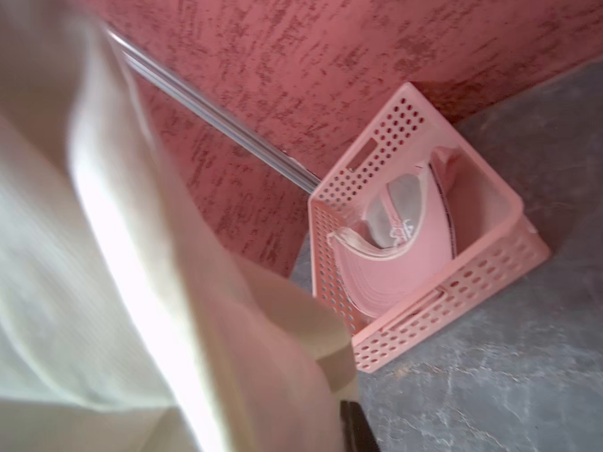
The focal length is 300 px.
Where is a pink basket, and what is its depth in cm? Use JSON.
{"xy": [503, 248], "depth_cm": 25.3}
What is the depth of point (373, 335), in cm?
30.4
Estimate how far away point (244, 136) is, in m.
0.735
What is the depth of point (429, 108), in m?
0.389
